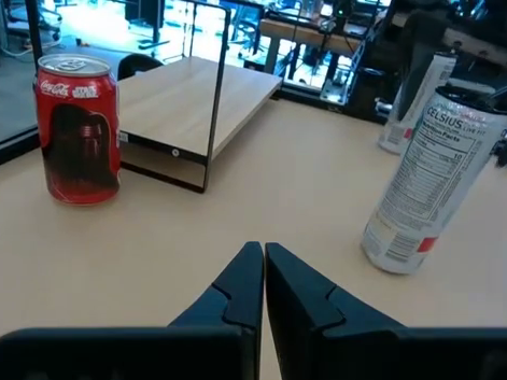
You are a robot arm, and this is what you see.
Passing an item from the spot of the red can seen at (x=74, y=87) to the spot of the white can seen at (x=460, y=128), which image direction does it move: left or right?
Right.
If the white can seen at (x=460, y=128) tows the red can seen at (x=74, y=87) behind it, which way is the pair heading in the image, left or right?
Right.
